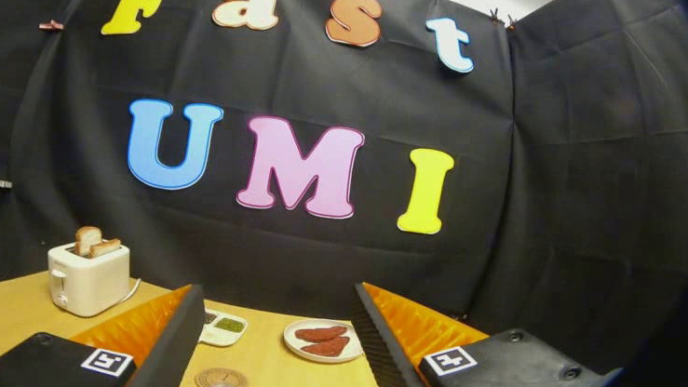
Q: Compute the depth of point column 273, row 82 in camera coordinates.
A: Point column 273, row 82 sits about 83.8 cm away.
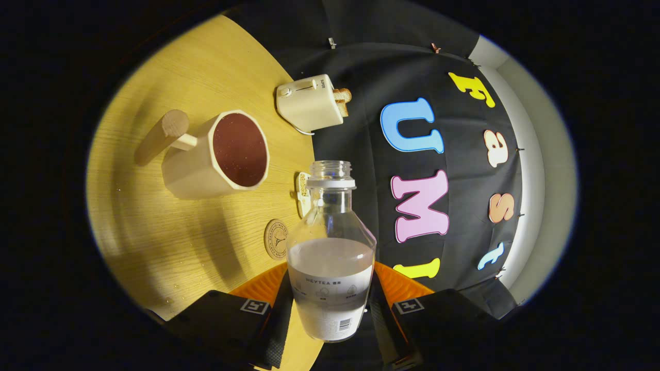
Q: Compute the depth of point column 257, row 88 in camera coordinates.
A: Point column 257, row 88 sits about 32.6 cm away.
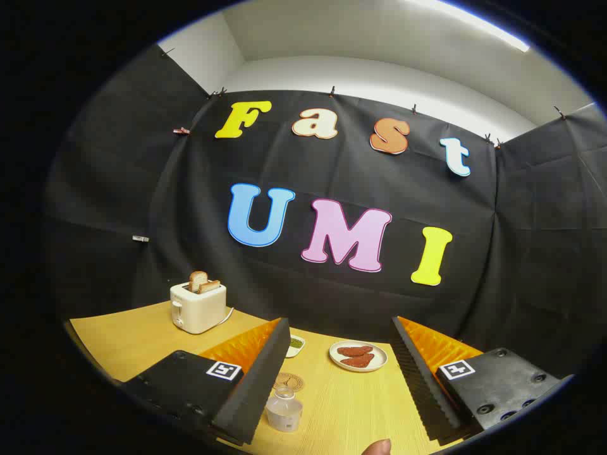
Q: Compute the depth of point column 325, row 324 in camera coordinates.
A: Point column 325, row 324 sits about 79.6 cm away.
